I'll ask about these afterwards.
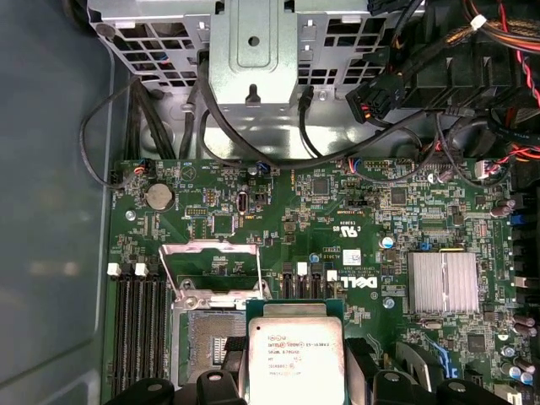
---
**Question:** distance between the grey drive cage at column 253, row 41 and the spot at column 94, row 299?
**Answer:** 8.1 inches.

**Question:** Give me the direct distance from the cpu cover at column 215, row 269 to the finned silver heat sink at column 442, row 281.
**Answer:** 6.5 inches.

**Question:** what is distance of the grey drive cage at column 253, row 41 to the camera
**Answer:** 7.2 inches.

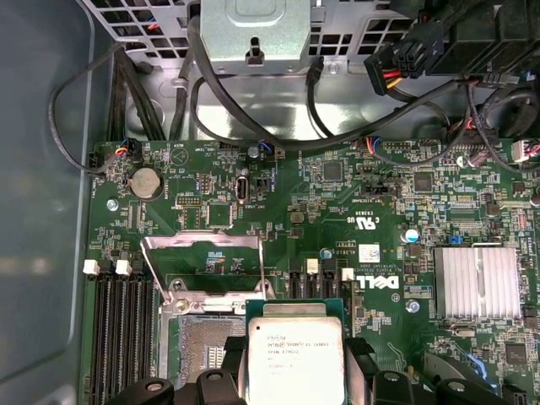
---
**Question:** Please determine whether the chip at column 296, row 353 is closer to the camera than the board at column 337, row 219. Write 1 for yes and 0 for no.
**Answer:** 1

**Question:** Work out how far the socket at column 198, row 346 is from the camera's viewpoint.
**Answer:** 8.2 inches.

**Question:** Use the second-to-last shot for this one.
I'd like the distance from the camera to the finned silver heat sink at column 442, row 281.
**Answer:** 9.3 inches.

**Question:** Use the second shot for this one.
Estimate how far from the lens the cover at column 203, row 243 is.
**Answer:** 8.6 inches.

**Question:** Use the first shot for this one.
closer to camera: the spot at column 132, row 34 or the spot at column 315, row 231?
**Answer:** The spot at column 132, row 34.

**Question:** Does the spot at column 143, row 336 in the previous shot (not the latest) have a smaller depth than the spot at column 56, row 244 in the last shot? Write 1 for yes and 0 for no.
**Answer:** 0

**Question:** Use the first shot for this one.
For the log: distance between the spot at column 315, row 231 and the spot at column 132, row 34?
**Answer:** 7.0 inches.

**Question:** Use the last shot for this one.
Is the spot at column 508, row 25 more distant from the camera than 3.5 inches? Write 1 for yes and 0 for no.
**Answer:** 1

